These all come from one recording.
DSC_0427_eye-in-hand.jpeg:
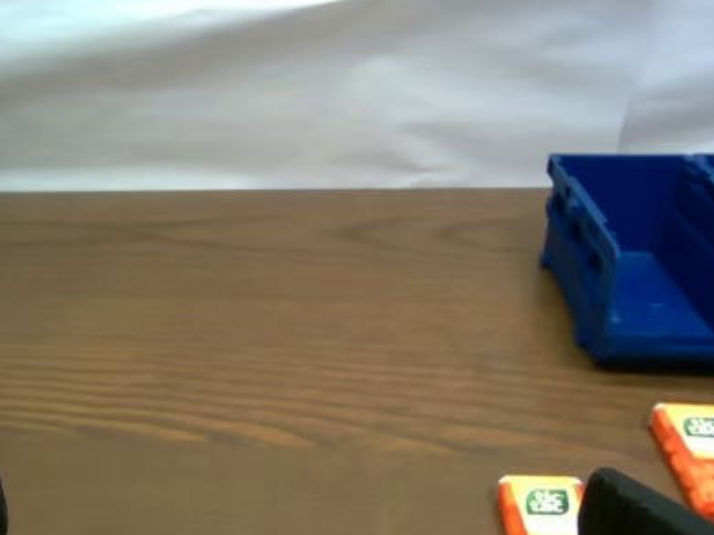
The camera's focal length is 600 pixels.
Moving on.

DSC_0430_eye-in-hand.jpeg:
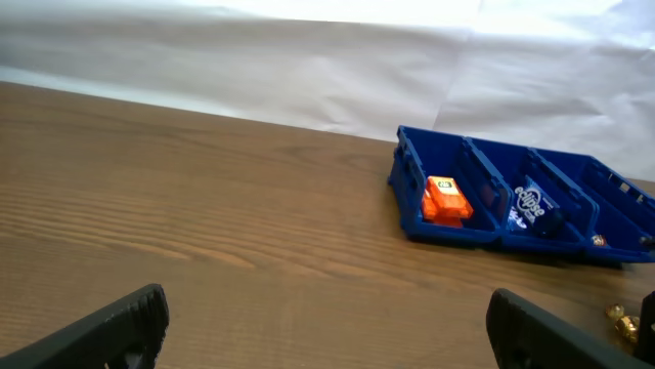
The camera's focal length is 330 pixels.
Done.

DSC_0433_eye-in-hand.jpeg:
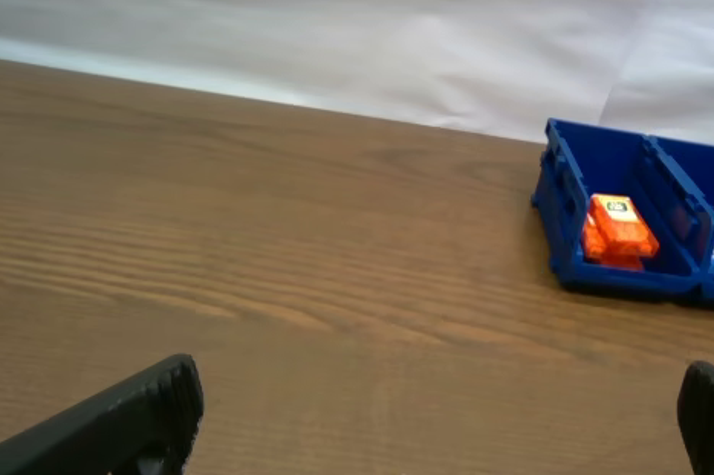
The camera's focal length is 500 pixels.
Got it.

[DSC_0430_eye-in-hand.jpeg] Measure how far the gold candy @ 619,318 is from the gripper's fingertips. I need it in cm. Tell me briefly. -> Around 38.8 cm, I'd say.
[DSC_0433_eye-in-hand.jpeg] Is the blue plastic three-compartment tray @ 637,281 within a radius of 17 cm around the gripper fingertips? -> no
